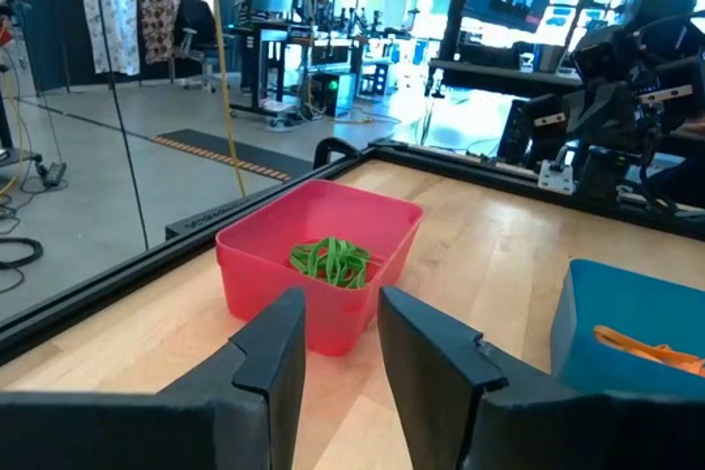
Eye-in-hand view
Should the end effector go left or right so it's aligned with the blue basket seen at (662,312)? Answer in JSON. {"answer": "right"}
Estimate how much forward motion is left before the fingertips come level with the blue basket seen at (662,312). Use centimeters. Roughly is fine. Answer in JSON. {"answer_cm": 20}
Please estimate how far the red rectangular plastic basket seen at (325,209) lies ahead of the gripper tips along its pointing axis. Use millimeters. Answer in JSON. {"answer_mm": 349}
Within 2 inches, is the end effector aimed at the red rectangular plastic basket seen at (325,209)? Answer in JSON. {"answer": false}
